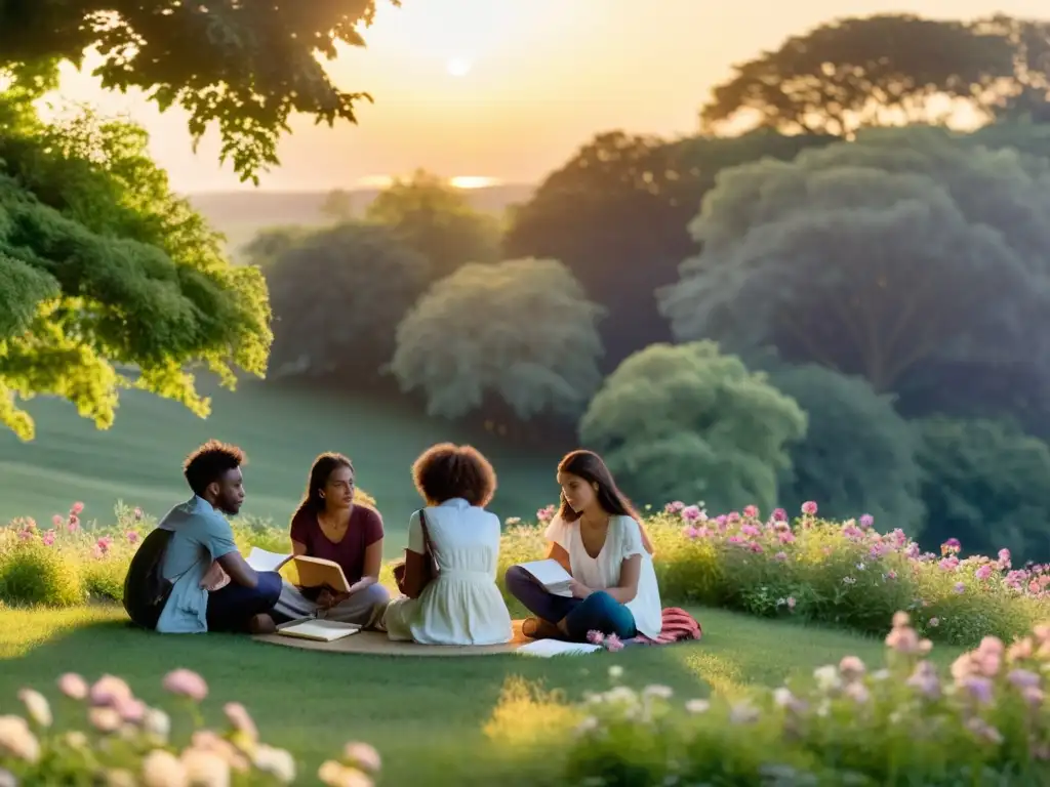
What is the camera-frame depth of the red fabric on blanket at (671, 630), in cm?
784.0
